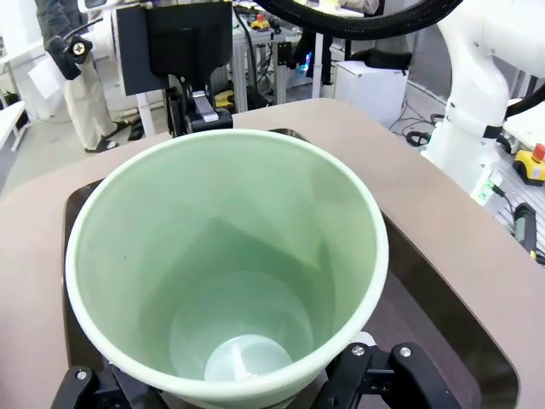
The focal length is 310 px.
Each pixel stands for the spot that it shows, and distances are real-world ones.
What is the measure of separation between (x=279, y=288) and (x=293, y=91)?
267.7 centimetres

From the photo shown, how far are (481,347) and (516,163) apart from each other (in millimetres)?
685

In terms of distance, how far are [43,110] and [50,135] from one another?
0.512 meters

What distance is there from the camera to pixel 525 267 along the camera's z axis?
0.250m

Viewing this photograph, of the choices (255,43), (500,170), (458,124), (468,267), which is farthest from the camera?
(255,43)

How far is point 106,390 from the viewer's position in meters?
0.082

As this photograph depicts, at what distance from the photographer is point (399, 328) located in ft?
0.712

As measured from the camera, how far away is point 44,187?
35.9 cm

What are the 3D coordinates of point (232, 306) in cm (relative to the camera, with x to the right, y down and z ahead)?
(-1.8, 5.3, 16.7)

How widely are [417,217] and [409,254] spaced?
0.083 meters

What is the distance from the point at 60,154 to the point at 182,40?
2460 mm

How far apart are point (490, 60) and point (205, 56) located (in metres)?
0.471

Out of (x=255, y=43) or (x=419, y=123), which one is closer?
(x=255, y=43)

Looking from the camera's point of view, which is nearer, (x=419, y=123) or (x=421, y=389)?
(x=421, y=389)

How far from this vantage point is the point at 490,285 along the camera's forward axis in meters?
0.241

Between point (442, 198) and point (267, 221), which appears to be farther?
point (442, 198)

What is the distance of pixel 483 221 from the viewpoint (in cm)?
29.9

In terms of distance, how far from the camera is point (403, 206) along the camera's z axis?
0.320 meters

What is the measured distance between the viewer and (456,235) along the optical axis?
0.288 meters

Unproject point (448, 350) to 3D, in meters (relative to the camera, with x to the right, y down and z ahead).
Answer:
(0.145, 0.110, 0.199)

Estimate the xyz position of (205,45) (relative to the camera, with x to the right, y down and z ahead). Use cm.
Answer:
(-4.1, -11.2, 18.6)

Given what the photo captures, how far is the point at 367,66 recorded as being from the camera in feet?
5.953

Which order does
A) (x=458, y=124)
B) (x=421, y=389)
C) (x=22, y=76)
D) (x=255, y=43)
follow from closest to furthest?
(x=421, y=389), (x=458, y=124), (x=255, y=43), (x=22, y=76)
